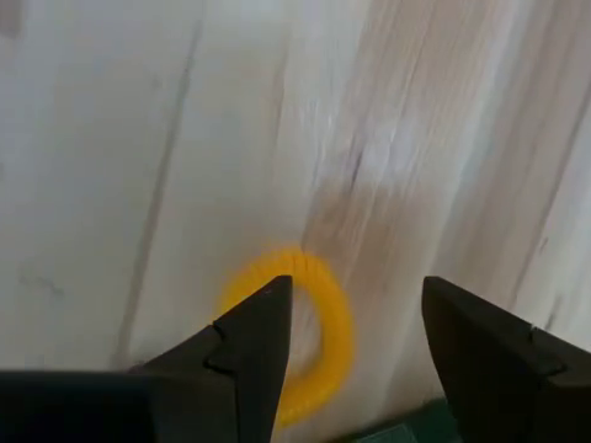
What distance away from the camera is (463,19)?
115 mm

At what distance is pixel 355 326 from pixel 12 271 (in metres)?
0.104

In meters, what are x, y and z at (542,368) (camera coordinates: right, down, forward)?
(0.037, 0.022, 0.057)

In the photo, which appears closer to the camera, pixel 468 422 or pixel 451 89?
pixel 468 422

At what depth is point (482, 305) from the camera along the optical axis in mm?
82

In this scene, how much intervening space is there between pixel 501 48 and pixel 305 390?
0.125m

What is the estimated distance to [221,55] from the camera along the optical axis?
4.44 inches

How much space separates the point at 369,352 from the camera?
133 millimetres

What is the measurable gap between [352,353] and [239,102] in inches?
3.43

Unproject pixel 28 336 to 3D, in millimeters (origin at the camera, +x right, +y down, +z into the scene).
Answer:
(-80, 35, 124)

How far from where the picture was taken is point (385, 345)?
0.133 metres

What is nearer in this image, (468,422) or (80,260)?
(468,422)

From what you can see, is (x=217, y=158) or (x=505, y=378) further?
(x=217, y=158)

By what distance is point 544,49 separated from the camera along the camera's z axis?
11.8cm

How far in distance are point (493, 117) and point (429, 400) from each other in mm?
98

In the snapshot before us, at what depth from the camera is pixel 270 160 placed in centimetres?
11.9

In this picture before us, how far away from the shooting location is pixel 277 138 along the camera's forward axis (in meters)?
0.118
